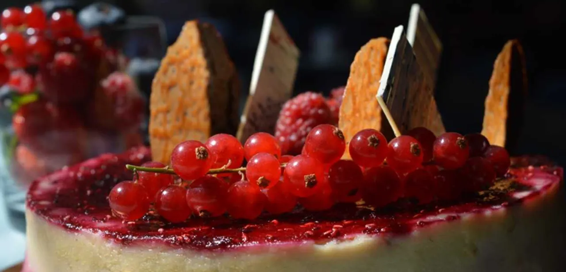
**Tell me how long the red currant cluster @ [309, 172] is, end to end. Reply in plain English.**
End to end, the red currant cluster @ [309, 172] spans about 3.7 in.

**Quick one: the raspberry @ [300, 121] or the red currant stem @ [172, 172], which is farther out from the camera? Reply in plain English.**
As for the red currant stem @ [172, 172] and the raspberry @ [300, 121], the farther away is the raspberry.

**Taking depth into account, what's the distance between the red currant cluster @ [309, 172] and the red currant stem @ [172, 172]? Reply in plain English.**
A string stretched from the red currant cluster @ [309, 172] to the red currant stem @ [172, 172] would measure 1.3 in.

**Range to the red currant cluster @ [309, 172]? Reply in plain English.**
As far as I can tell, the red currant cluster @ [309, 172] is 8.6 in from the camera.

